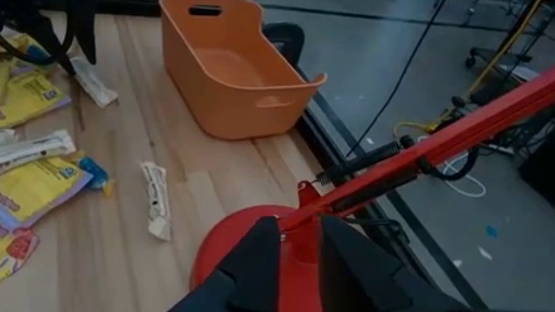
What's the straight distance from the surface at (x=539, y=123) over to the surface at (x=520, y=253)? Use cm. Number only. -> 107.0
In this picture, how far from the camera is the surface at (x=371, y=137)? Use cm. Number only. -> 212.7
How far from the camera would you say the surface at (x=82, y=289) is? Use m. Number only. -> 0.280
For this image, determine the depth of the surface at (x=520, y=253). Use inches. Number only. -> 69.8
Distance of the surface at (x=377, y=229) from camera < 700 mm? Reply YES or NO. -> YES.
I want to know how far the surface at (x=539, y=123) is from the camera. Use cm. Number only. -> 249.8
